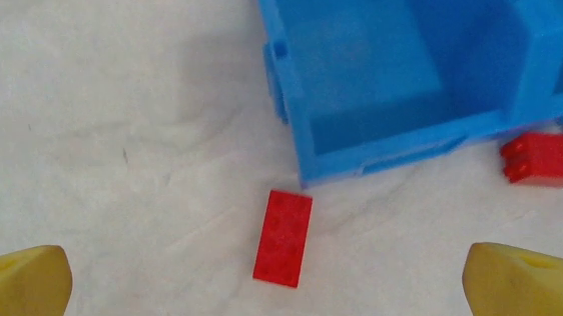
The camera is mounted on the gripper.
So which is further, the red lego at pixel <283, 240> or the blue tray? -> the blue tray
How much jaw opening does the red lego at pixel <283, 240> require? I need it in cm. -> ~3.1 centimetres
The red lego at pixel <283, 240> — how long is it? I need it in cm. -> ~6.1 centimetres
